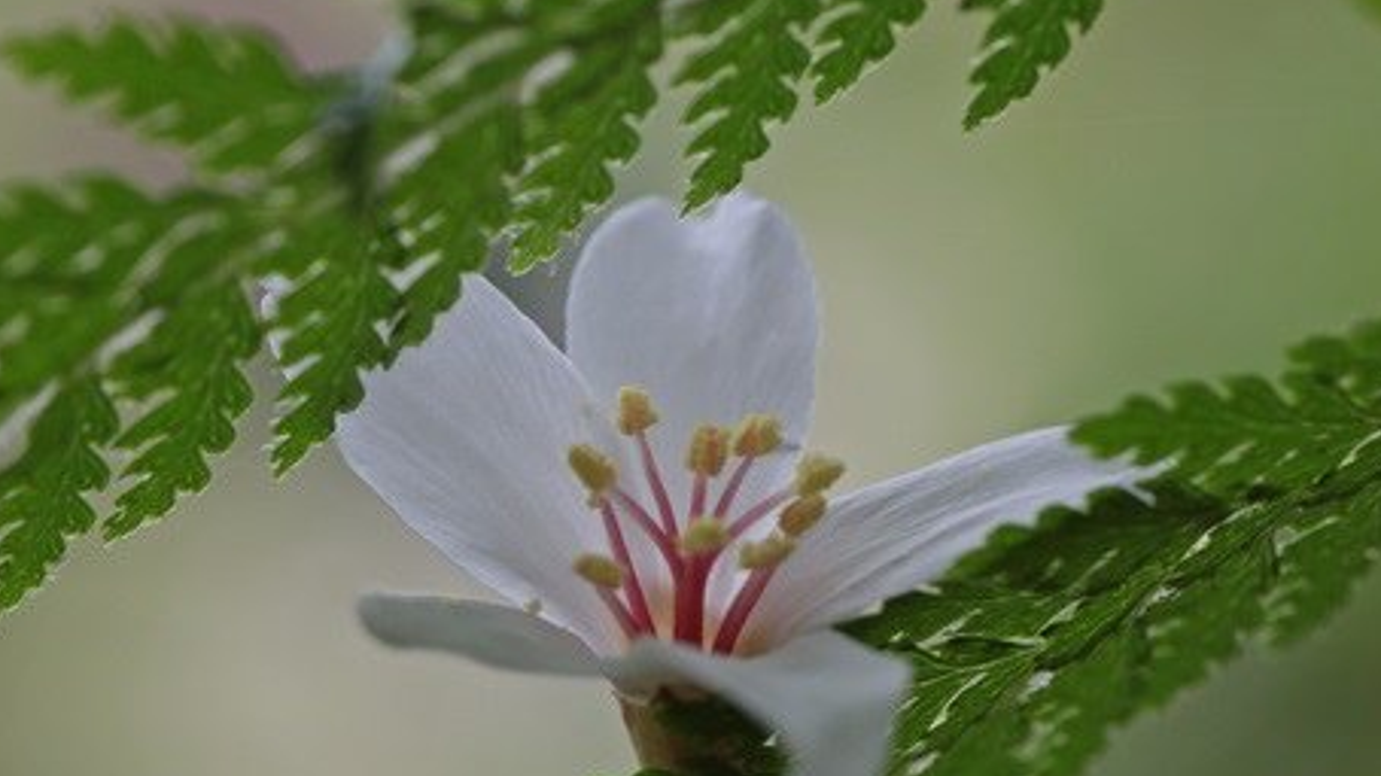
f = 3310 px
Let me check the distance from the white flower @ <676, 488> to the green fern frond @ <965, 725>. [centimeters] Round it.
2 cm
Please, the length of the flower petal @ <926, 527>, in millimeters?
21 mm
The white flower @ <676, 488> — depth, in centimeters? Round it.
17 cm
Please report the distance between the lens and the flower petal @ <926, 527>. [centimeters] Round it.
17 cm
